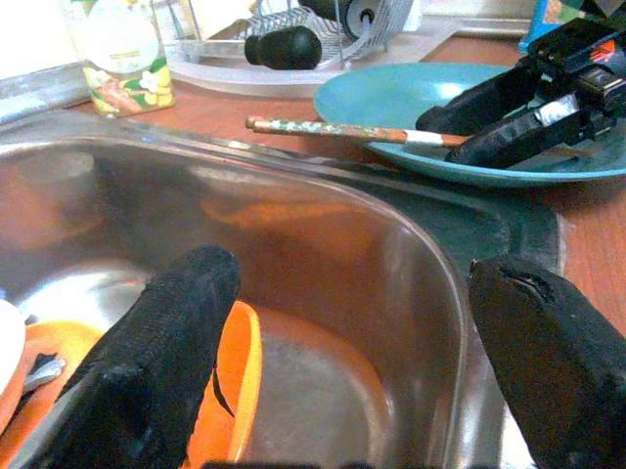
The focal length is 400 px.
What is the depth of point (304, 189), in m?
0.265
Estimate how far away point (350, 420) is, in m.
0.275
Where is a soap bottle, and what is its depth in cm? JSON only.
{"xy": [115, 38], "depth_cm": 34.3}
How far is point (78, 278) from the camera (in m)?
0.369
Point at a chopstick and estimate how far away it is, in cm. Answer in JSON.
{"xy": [257, 124], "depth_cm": 20.0}
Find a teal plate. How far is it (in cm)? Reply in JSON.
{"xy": [383, 97], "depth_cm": 34.6}
